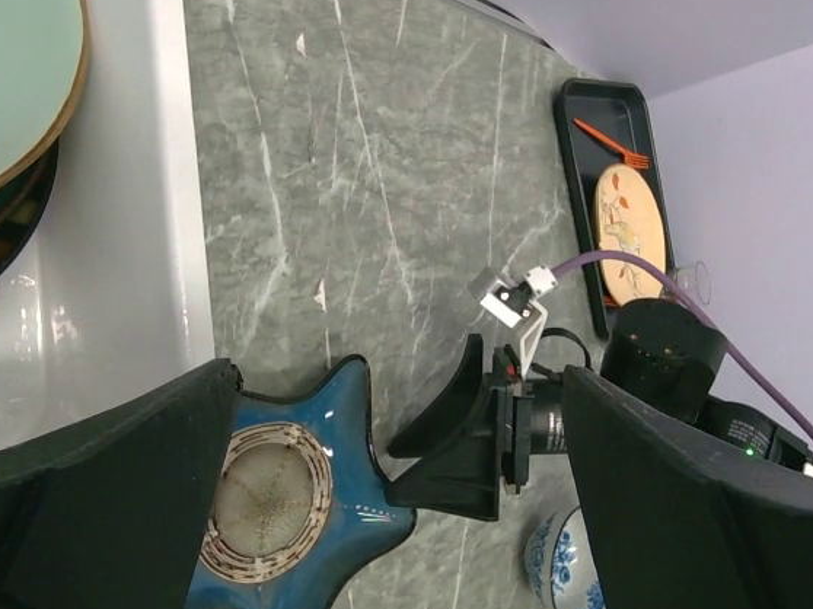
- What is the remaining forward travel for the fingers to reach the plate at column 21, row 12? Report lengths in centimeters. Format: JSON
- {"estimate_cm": 12.9}
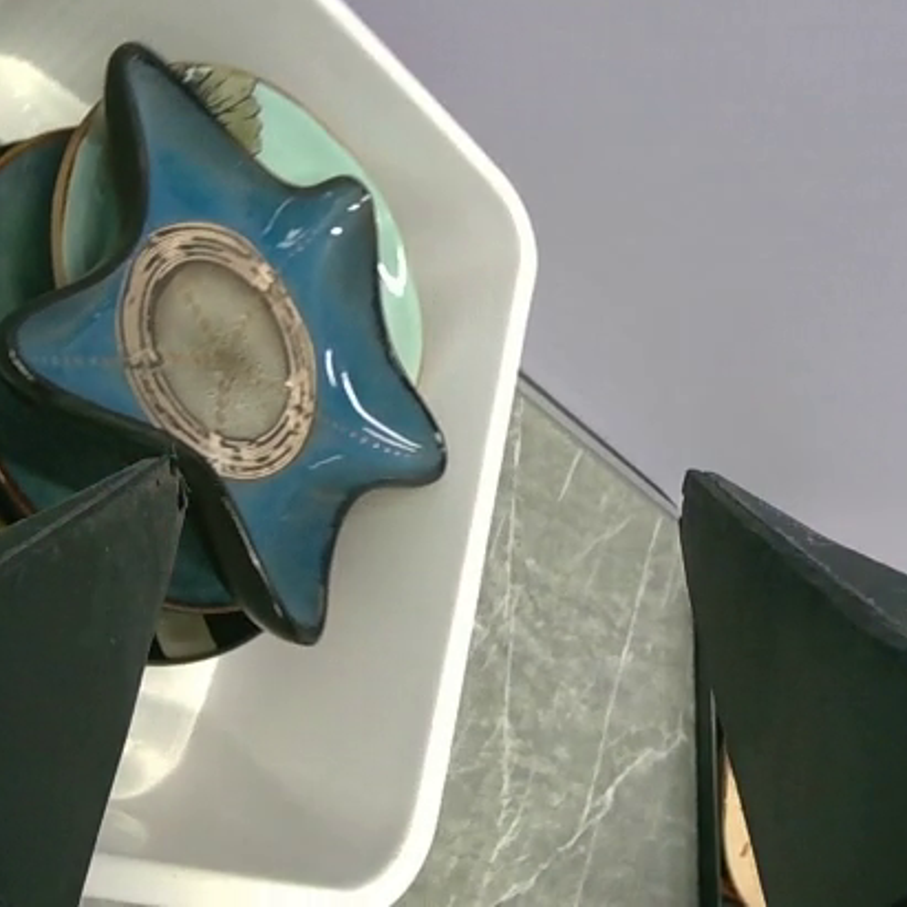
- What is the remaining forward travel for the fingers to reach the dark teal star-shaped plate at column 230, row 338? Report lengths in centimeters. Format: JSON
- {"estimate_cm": 15.3}
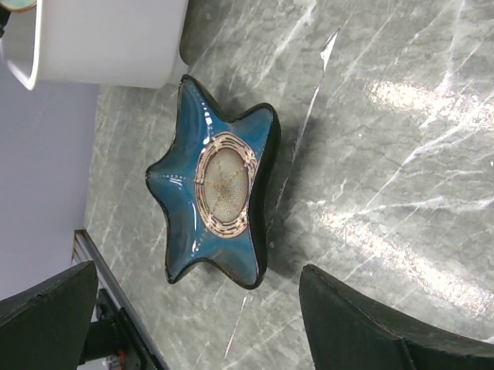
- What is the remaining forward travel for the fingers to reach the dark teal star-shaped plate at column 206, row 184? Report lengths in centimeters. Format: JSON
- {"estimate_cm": 21.0}
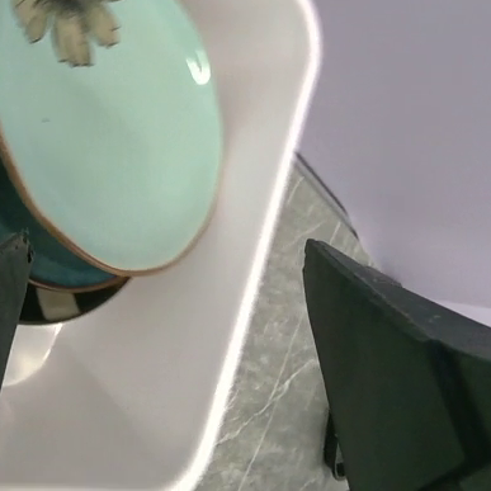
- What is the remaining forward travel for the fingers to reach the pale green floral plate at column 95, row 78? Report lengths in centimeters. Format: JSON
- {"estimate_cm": 14.1}
